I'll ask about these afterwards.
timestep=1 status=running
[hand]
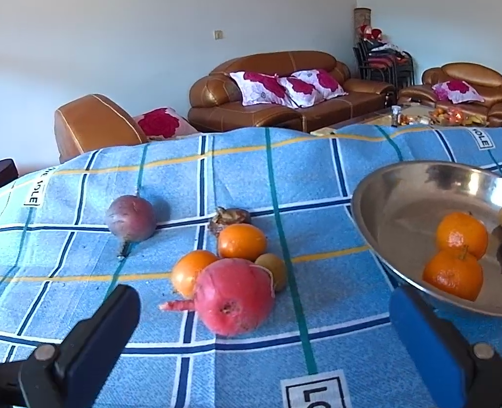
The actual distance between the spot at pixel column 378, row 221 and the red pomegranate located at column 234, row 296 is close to 0.17 m.
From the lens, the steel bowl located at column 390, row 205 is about 0.29 m away.
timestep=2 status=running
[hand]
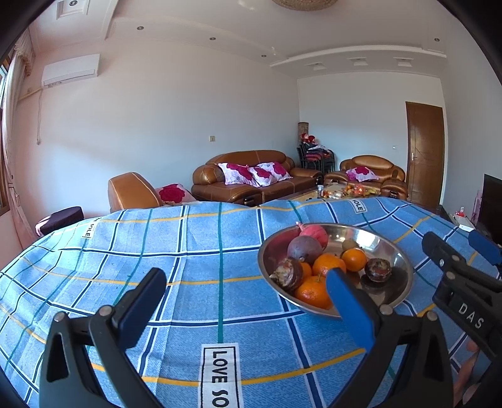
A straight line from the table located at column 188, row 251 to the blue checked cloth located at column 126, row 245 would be 0.14 m long.
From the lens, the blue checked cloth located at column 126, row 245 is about 0.34 m away.
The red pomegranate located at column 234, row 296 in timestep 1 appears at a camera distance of 0.17 m.
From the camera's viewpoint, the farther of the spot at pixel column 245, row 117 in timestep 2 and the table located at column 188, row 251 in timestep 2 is the spot at pixel column 245, row 117 in timestep 2.
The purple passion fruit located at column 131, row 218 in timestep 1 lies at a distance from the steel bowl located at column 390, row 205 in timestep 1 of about 0.26 m.
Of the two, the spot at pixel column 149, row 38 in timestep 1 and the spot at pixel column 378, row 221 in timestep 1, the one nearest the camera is the spot at pixel column 378, row 221 in timestep 1.
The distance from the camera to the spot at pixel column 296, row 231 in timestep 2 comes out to 0.34 m.
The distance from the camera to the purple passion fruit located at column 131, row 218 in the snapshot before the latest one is 0.27 m.
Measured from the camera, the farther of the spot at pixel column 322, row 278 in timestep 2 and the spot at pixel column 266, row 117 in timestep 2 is the spot at pixel column 266, row 117 in timestep 2.
